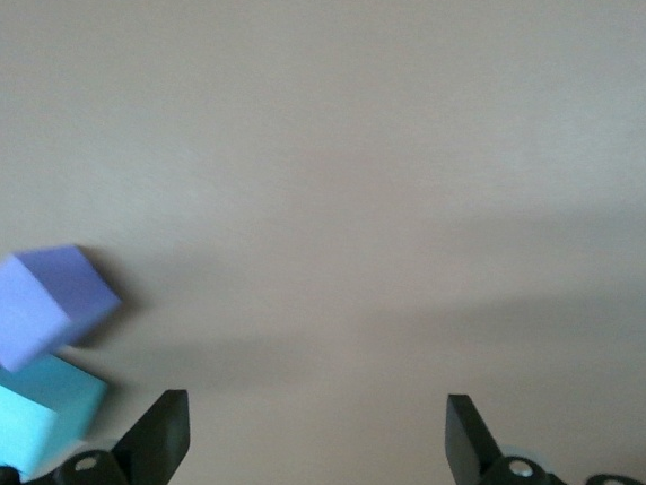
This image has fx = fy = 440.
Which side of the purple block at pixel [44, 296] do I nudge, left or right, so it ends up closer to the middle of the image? left
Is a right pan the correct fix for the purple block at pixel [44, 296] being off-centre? no
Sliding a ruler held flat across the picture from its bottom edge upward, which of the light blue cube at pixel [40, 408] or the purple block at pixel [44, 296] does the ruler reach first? the light blue cube
